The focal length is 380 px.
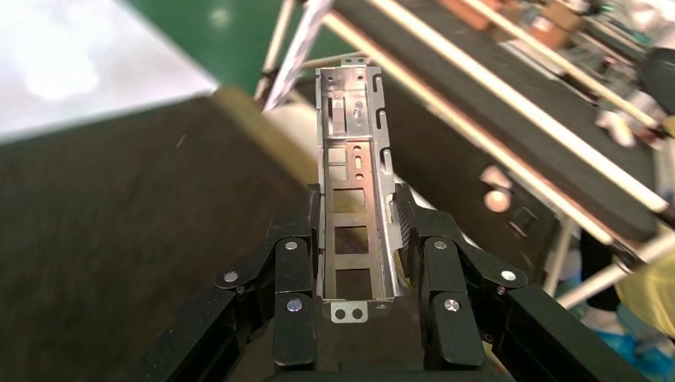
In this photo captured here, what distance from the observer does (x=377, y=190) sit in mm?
174

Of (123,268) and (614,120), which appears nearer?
(123,268)

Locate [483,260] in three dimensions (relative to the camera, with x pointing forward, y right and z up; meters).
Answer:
(0.114, 0.045, -0.021)

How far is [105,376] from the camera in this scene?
0.238 m

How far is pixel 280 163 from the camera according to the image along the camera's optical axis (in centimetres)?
42.5

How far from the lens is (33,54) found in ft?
1.833

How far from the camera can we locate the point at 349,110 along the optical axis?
0.201 m

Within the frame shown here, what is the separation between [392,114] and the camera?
4.910 feet

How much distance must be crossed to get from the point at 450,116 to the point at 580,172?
30.5 centimetres

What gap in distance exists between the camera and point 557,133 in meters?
0.789

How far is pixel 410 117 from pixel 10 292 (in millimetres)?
1434

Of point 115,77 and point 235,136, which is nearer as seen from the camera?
point 235,136

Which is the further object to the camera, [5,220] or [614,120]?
[614,120]

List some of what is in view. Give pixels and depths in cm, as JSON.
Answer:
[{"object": "black container", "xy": [99, 235], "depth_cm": 29.5}]

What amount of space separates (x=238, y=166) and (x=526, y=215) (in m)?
1.251

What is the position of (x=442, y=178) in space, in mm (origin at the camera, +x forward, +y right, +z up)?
(1313, 364, 43)

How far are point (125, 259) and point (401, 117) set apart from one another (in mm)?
1335

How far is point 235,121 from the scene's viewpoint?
17.55 inches
